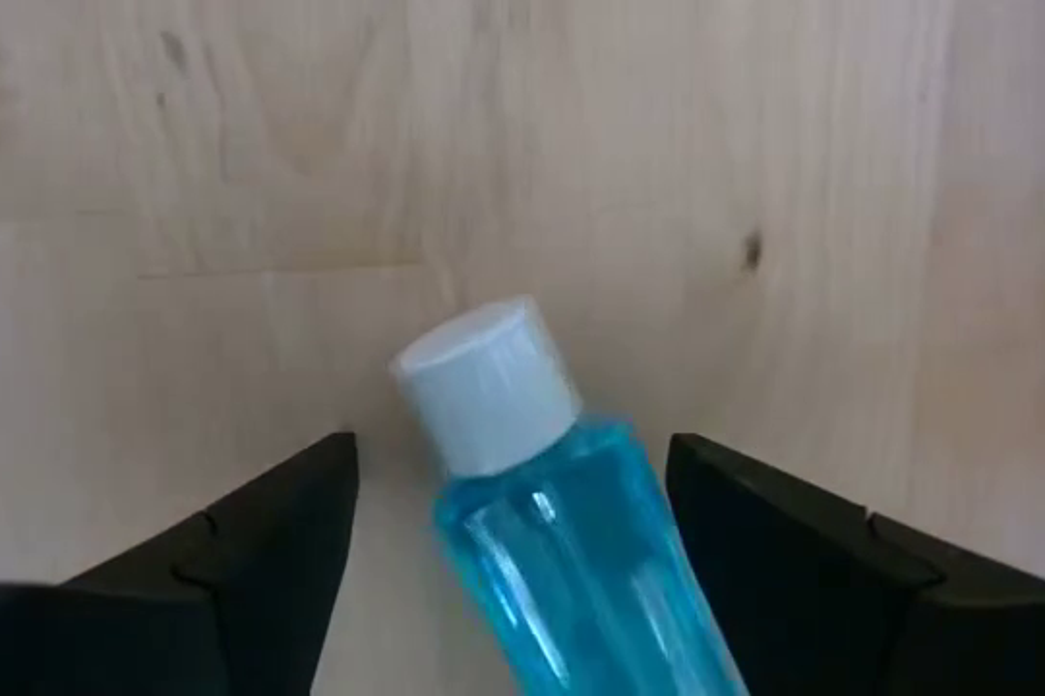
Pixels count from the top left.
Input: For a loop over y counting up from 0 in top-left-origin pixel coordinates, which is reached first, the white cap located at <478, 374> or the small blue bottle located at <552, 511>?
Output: the white cap
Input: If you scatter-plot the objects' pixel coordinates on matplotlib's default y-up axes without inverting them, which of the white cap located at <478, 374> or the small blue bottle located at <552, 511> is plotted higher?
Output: the small blue bottle
